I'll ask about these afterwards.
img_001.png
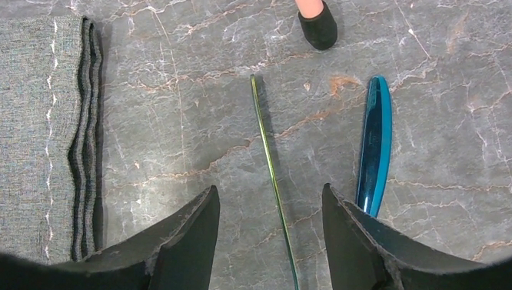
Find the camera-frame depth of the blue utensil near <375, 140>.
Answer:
about 0.197m
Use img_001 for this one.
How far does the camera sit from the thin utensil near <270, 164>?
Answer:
about 0.209m
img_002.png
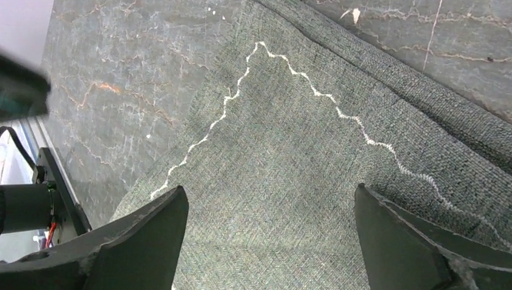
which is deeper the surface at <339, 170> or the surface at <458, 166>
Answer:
the surface at <339, 170>
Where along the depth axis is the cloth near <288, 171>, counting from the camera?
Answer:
about 0.200m
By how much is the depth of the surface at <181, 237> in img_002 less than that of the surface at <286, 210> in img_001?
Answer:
0.070m
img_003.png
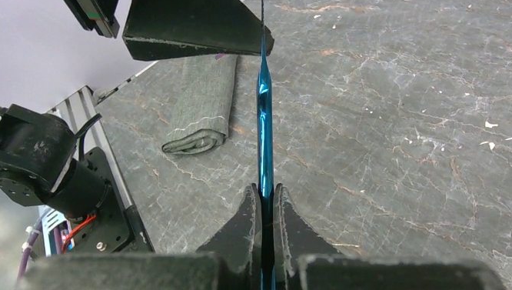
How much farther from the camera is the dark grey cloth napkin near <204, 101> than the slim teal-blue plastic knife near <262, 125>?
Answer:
about 0.320m
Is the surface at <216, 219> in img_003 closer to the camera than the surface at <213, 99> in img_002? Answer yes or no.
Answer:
no
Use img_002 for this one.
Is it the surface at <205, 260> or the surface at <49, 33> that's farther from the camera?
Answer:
the surface at <49, 33>
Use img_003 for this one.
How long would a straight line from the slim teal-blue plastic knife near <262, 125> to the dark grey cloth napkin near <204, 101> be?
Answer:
about 0.332m
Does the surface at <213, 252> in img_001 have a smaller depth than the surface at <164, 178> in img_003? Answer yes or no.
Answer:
yes
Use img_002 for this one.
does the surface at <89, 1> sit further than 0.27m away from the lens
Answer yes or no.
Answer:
yes
